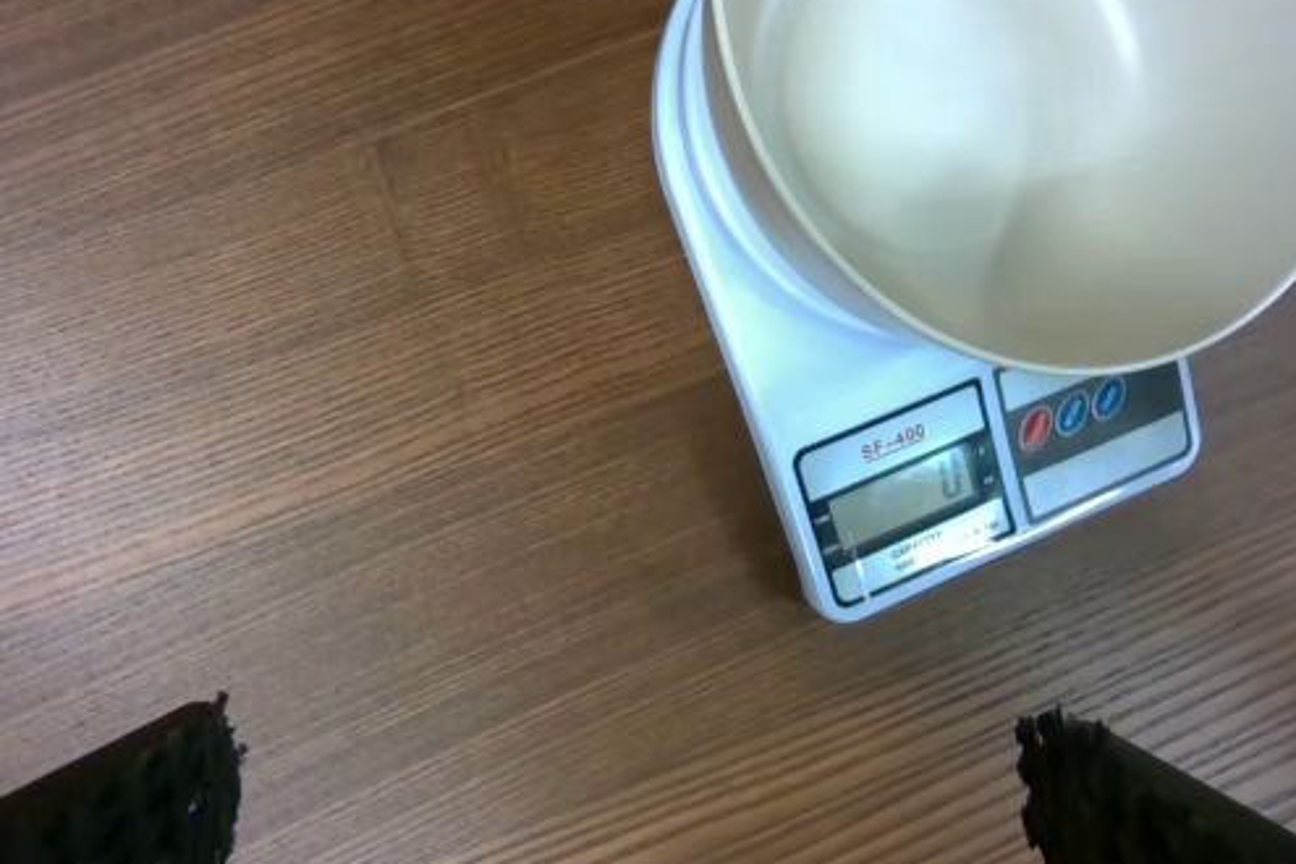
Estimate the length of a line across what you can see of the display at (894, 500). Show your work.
True span ≈ 4.9 cm
Opposite edges: (836, 526), (969, 469)
Apparent span = sqrt((969 - 836)^2 + (526 - 469)^2) = 145 px
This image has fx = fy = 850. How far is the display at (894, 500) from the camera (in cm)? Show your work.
Depth = focal length * true span / apparent span = 850 * 4.9 / 145 = 28.7 cm
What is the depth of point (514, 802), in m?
0.274
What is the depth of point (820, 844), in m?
0.295
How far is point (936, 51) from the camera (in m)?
0.245
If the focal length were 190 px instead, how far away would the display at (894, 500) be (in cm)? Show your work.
Depth = focal length * true span / apparent span = 190 * 4.9 / 145 = 6.4 cm
